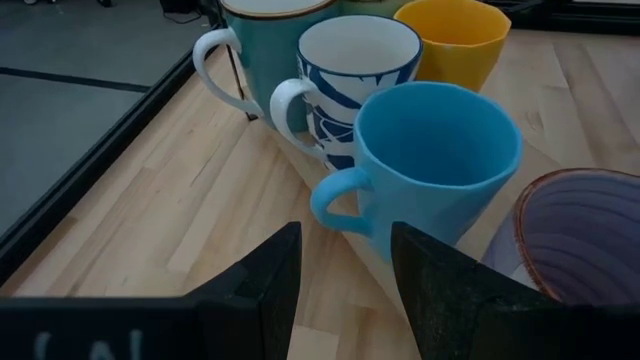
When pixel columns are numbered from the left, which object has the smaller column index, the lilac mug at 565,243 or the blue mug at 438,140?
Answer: The blue mug.
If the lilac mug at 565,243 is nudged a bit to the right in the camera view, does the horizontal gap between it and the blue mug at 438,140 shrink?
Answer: No.
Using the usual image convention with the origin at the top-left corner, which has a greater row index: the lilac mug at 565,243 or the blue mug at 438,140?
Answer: The lilac mug.
